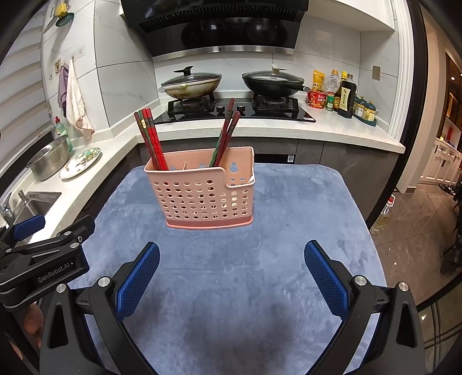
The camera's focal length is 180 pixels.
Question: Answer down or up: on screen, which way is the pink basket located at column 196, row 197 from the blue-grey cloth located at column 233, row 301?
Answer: up

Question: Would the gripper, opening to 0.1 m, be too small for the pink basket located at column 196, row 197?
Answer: yep

